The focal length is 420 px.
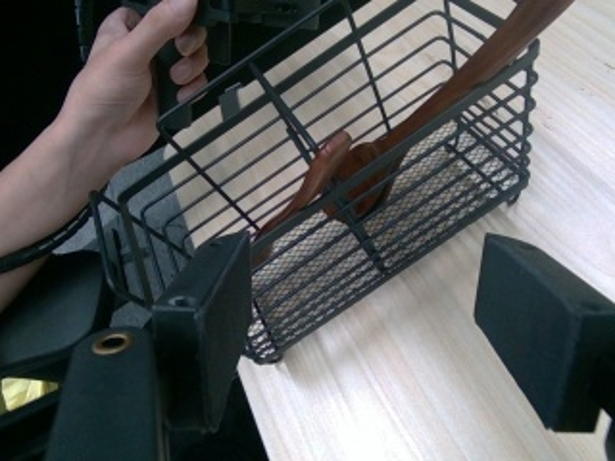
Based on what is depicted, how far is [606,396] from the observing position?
65mm

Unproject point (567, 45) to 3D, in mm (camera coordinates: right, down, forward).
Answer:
(201, -143, 312)

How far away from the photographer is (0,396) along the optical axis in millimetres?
1004

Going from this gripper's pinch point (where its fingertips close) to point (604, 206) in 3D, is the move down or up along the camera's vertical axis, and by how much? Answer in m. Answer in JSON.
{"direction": "up", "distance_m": 0.021}

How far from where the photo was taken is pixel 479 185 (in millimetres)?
269

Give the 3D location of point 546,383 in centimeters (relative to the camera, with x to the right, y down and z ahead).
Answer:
(4.3, 2.7, 7.3)

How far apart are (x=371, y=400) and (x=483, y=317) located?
0.172 m

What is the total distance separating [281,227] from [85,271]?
244 millimetres

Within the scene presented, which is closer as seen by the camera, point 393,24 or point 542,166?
point 542,166

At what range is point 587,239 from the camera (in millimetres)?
246

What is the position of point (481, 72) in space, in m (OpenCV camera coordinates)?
(0.070, -0.064, 0.164)

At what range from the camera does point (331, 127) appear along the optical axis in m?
0.367

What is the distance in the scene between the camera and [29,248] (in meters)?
0.324

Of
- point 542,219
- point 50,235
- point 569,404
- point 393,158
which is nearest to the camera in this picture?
point 569,404

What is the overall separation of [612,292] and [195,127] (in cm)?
38.4

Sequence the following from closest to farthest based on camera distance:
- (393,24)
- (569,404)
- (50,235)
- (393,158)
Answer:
(569,404)
(393,158)
(50,235)
(393,24)

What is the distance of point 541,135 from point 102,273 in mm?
350

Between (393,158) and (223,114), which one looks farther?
(223,114)

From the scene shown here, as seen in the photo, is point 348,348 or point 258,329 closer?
point 348,348

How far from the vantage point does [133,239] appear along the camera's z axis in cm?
21.2

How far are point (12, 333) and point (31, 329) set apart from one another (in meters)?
0.018

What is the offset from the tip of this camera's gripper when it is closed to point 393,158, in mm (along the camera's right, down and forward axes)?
(23, -37, 66)

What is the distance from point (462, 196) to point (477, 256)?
4.0 centimetres

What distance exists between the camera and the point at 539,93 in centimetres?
30.3

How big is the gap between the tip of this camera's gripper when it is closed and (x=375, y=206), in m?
0.141

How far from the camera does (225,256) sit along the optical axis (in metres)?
0.089

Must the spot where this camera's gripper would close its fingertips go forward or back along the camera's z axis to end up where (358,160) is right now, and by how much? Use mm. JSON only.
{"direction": "forward", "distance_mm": 133}
